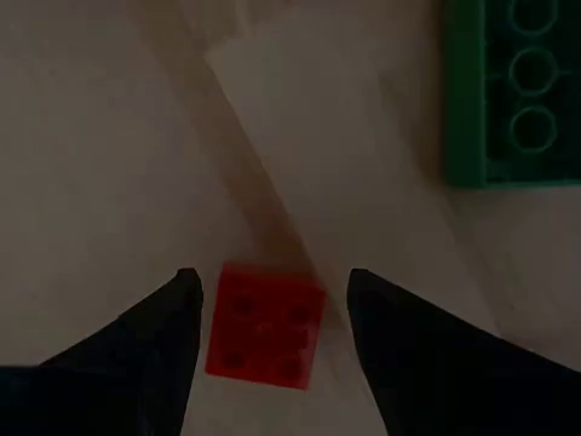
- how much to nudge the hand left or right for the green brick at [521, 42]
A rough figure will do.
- Looks like 7 centimetres right.
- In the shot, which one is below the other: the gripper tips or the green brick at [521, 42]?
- In the shot, the gripper tips are below the green brick at [521, 42].
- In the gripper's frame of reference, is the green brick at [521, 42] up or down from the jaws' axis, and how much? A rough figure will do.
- Move the gripper 7 centimetres up.
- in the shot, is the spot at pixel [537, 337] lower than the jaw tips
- Yes.
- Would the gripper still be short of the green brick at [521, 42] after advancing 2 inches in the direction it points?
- No
